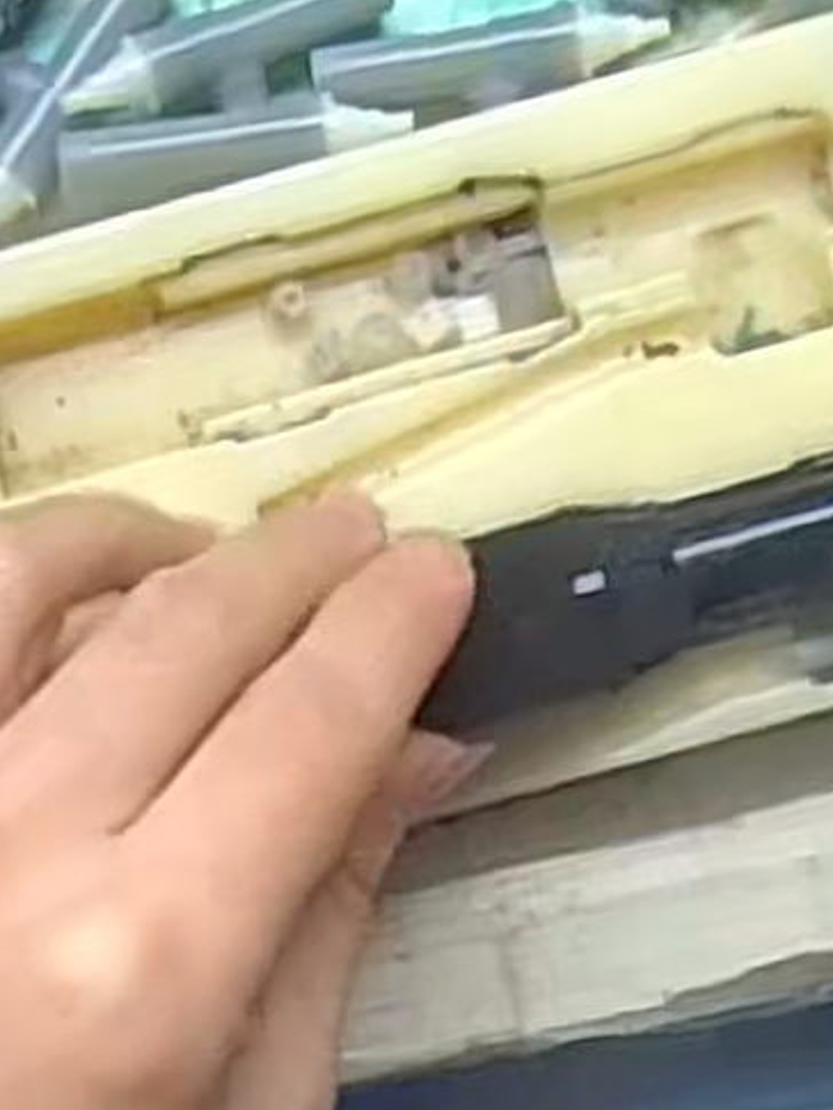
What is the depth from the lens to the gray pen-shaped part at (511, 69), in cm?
25.4
